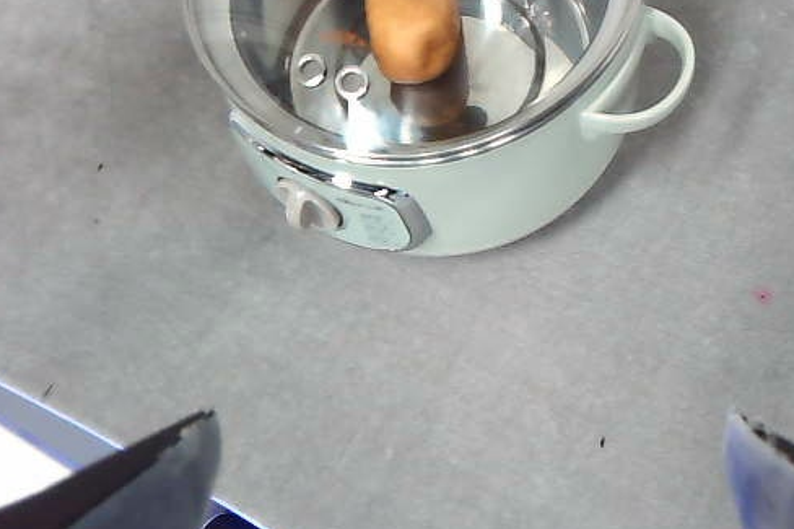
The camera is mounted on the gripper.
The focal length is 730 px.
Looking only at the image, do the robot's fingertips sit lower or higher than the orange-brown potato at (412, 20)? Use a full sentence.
The robot's fingertips are lower in the image.
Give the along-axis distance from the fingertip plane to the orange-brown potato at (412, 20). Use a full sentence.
The gripper's remaining advance to be level with the orange-brown potato at (412, 20) is 306 mm.
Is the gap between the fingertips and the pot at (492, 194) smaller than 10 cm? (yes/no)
no
